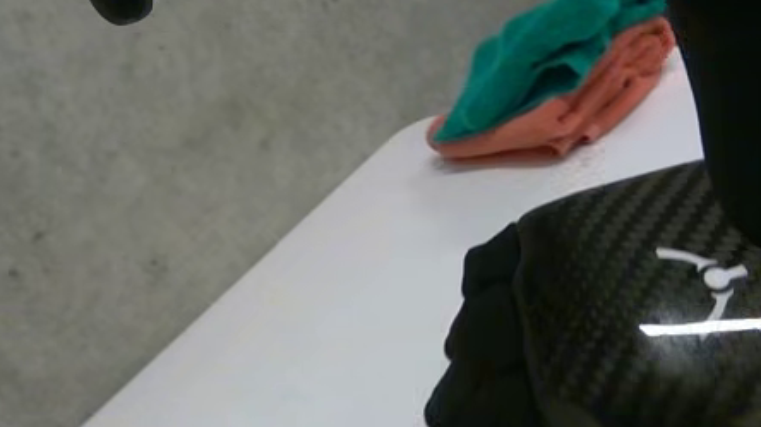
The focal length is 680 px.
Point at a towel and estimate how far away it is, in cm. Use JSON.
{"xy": [569, 120], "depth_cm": 58.6}
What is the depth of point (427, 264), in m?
0.56
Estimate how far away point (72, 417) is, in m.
0.62
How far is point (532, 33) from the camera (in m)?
0.57
